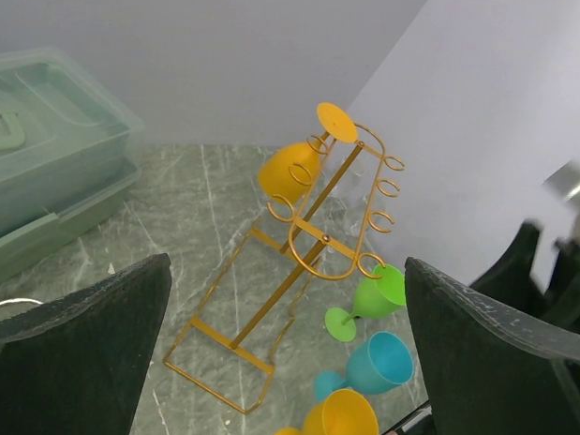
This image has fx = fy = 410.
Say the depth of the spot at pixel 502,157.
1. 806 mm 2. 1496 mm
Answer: 1. 806 mm
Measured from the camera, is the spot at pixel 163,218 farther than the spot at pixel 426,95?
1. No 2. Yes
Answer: 1. No
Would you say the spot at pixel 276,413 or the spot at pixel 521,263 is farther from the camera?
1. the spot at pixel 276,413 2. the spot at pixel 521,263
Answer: 1. the spot at pixel 276,413
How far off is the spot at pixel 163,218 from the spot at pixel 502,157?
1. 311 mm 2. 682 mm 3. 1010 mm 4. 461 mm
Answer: 2. 682 mm
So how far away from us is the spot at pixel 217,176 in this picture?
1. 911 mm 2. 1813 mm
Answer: 1. 911 mm
